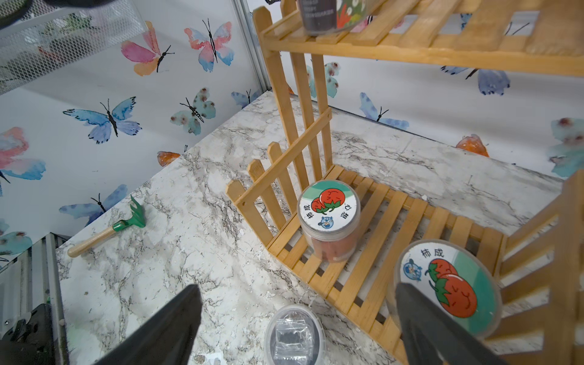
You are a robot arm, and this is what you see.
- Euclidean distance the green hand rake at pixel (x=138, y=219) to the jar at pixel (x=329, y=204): 43cm
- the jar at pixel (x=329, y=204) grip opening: 7cm
